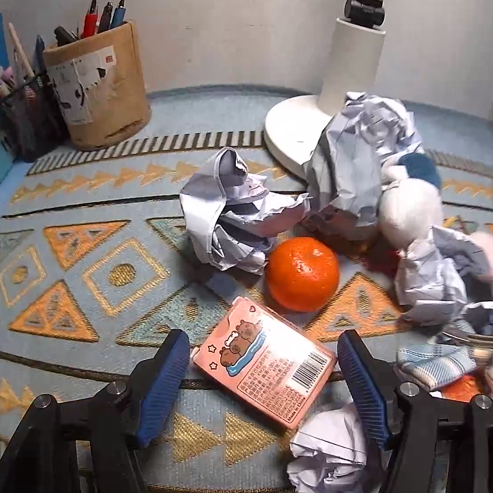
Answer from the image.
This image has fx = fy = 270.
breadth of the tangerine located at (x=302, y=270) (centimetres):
3.7
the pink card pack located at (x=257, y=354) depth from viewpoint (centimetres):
11.8
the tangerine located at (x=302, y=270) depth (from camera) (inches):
5.1
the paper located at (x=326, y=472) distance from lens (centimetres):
7.8
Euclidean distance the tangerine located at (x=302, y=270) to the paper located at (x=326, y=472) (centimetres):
9.1
